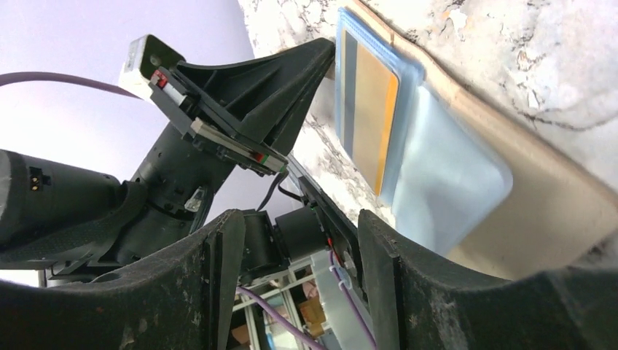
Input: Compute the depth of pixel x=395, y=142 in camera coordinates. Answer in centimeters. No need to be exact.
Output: ~16cm.
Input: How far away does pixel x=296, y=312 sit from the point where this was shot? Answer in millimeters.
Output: ~2500mm.
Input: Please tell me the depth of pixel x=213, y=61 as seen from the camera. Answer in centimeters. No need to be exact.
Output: ~57cm.
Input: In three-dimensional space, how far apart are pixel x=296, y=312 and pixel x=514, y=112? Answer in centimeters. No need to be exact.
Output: ~265cm.
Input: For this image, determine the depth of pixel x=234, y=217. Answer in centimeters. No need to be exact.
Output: ~13cm.
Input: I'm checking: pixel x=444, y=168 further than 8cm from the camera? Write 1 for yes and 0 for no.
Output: 1
